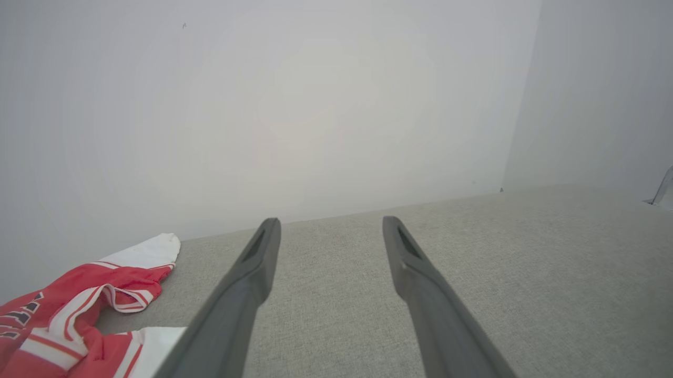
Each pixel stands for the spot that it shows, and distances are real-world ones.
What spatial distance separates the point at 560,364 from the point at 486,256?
0.423ft

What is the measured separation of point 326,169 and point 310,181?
48 mm

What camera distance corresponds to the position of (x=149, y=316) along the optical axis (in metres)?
0.28

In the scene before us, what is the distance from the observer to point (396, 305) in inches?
10.40

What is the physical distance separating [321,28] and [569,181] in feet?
1.91

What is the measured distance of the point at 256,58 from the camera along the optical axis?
48.0 cm

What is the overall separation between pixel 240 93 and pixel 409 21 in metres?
0.37

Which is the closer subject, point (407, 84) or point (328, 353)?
point (328, 353)

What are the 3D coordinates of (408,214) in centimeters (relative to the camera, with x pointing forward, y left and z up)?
(42.8, -12.1, -5.5)

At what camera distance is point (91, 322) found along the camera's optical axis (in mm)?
248

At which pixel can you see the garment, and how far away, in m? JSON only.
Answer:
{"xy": [79, 315], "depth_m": 0.221}

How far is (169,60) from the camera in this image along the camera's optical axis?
0.45 m

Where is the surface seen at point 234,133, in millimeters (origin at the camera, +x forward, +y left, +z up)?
(526, 204, 98)

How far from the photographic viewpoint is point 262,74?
19.46 inches

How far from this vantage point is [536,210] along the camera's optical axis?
403 millimetres

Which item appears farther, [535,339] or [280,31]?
[280,31]

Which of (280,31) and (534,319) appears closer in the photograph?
(534,319)

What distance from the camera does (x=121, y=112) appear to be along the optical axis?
1.505 ft
